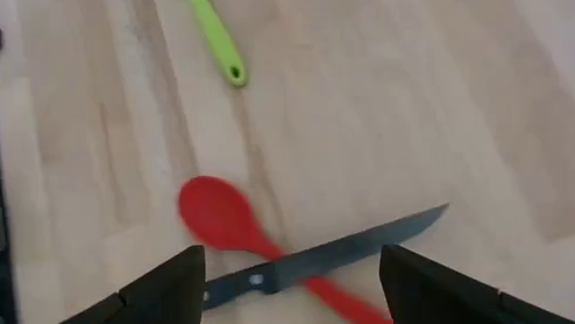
Question: Which is closest to the pincers, the longer black-handled knife at (270,276) or the red spoon at (215,211)?
Answer: The longer black-handled knife

